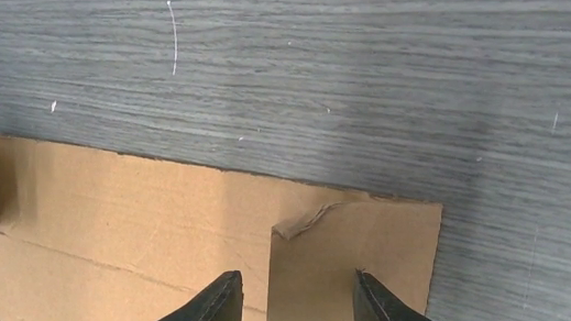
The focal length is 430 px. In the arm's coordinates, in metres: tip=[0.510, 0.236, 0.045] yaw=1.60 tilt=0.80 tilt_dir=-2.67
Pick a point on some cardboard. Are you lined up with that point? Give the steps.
Cardboard: pixel (101, 240)
Going straight down, the gripper lands at: (293, 277)
Offset right in the image ≈ -0.122 m
Offset up in the image ≈ -0.001 m
Image right, in the arm's axes = (cos(yaw), sin(yaw)) = (cos(1.60), sin(1.60)) = (-0.029, 1.000)
Image up, in the arm's axes = (-sin(yaw), cos(yaw)) = (-1.000, -0.029)
Move = offset right × image right + offset up × image up = -0.122 × (-0.029, 1.000) + (-0.001) × (-1.000, -0.029) = (0.005, -0.122) m
Target = tip + move = (0.510, 0.236) + (0.005, -0.122) = (0.515, 0.114) m
Length of the move = √(0.005² + (-0.122)²) = 0.122 m
Lined up (within 0.02 m)? 0.122 ≥ 0.02, so no
